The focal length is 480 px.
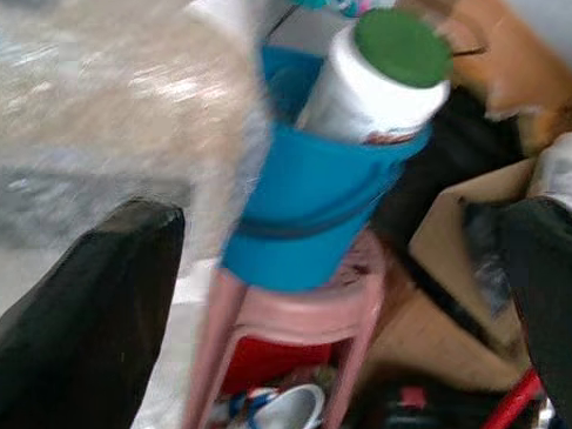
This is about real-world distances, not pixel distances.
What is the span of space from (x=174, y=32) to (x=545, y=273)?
0.20 meters

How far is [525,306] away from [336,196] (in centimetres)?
45.2

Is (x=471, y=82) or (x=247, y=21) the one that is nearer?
(x=247, y=21)

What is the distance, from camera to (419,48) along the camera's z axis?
505 mm

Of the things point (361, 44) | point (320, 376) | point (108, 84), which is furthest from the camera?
point (320, 376)

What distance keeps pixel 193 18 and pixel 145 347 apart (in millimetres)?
191

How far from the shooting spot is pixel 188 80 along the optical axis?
0.749 feet

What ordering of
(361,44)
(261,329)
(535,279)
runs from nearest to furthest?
(535,279)
(361,44)
(261,329)

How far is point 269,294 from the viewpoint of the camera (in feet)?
2.20

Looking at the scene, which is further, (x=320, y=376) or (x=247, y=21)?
(x=320, y=376)

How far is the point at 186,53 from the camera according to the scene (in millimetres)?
226

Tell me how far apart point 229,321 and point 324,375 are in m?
0.29

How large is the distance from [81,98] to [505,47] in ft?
2.47

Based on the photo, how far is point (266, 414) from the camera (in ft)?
2.75

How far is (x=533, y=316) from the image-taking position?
0.09m

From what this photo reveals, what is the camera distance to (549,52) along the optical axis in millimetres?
800

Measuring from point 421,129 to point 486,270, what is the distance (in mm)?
278

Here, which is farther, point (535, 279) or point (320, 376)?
point (320, 376)

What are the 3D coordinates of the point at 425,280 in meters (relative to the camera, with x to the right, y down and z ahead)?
(0.254, 0.118, 0.860)

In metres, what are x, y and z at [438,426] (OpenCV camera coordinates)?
(0.266, 0.366, 0.834)

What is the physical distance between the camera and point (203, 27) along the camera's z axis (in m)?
0.23

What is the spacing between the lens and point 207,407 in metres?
0.76

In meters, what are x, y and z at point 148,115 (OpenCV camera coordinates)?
(-0.066, -0.048, 0.228)
